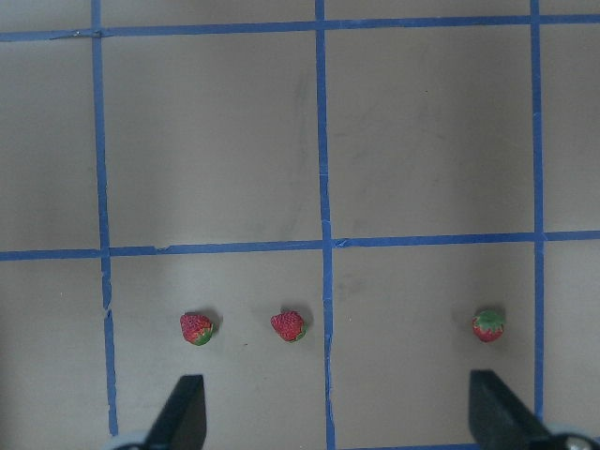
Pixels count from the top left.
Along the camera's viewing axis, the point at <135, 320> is 0.479 meters out.
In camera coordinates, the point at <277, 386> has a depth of 0.485 meters.
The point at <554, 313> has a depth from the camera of 0.486 meters.
